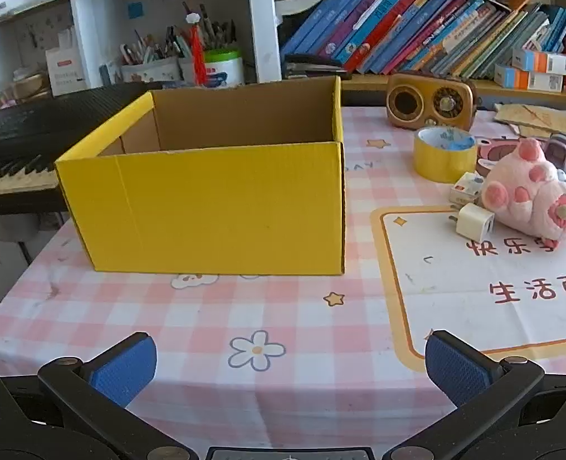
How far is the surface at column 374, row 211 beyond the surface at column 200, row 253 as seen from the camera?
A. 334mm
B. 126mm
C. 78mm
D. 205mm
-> C
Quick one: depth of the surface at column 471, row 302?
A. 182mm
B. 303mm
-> B
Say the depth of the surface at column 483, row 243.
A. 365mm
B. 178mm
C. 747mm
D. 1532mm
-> A
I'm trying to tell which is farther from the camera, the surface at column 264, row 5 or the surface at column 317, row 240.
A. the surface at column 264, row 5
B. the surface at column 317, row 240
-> A
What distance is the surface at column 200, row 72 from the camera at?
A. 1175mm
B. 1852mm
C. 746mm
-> C
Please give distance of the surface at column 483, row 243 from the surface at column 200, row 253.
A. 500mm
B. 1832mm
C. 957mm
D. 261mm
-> D
